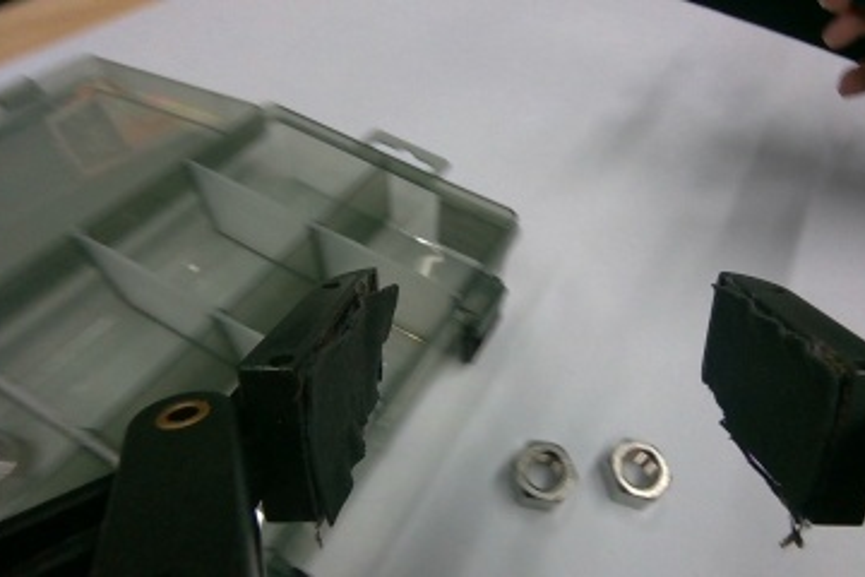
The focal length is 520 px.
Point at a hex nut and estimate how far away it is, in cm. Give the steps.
Pixel: (544, 474)
Edges: (512, 476), (577, 476)
Span in the image = 577 - 512 = 65 px
Physical span ~ 2.3 cm
Distance = focal length * physical span / span in the image = 520 * 2.3 / 65 = 18.4 cm
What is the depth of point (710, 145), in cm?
32.9
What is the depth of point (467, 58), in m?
0.35
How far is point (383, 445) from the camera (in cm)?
18.8
